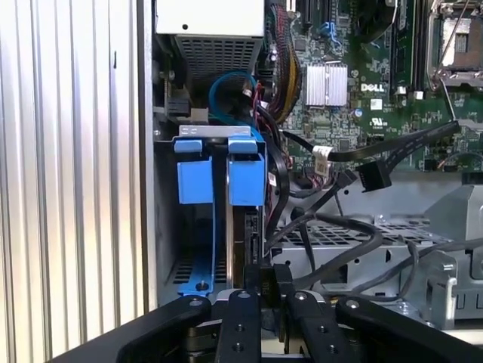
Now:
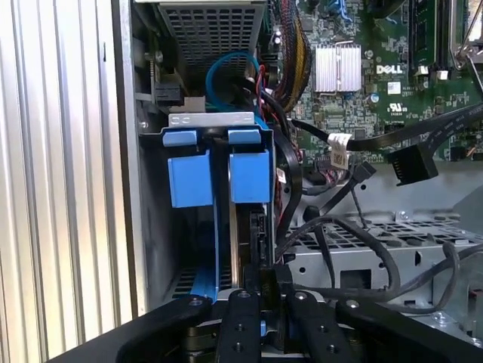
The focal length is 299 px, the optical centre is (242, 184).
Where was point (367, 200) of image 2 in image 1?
[350, 203]
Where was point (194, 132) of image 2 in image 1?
[200, 141]
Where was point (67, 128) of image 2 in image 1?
[77, 128]
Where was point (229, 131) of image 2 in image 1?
[229, 142]
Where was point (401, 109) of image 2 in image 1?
[381, 123]
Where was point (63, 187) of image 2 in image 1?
[72, 182]
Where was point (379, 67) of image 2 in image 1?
[363, 85]
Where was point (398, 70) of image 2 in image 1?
[380, 89]
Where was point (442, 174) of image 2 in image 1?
[415, 183]
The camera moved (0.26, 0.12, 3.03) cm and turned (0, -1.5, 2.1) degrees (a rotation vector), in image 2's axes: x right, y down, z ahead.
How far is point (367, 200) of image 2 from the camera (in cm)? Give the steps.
In image 1: (350, 203)
Lens distortion: small
With the camera's turn undone = (350, 203) rotated by (0, 1.5, -2.1) degrees = (360, 199)
Shift in x = 360 - 367 = -7 px, too small to triangulate
Estimated depth: about 31.3 cm
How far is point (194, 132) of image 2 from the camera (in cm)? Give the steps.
In image 1: (200, 141)
Lens distortion: small
With the camera's turn undone = (200, 141) rotated by (0, 1.5, -2.1) degrees = (206, 143)
Shift in x = 206 - 194 = 12 px
Pixels from centre = 206 - 242 = -36 px
Depth = (focal length * move right - pixels from centre * move ahead) / shift = (299 * 0.26 - (-36) * 3.03) / 12 = (77.74 - (-109.08)) / 12 = 186.82 / 12 = 15.6 cm
